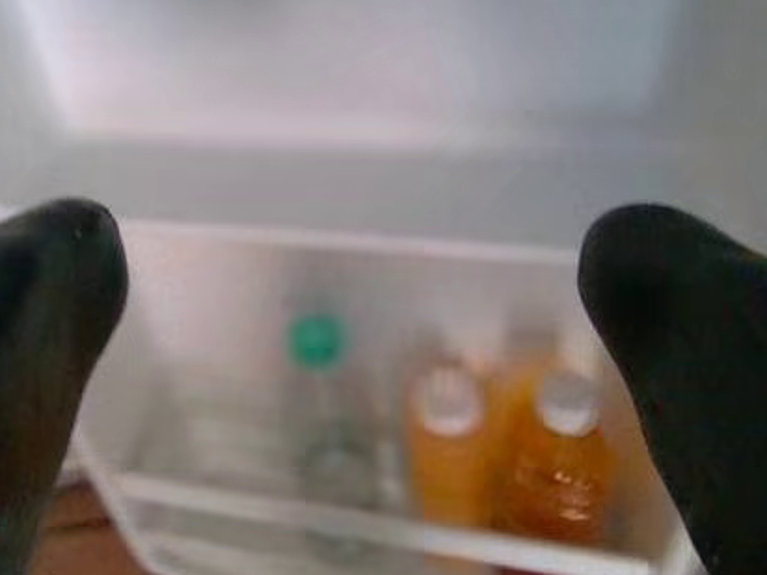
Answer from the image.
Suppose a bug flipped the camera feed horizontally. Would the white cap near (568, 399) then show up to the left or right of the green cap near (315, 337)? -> left
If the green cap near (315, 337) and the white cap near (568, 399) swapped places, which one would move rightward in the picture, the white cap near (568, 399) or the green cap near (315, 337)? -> the green cap
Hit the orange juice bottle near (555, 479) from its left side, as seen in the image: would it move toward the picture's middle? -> no
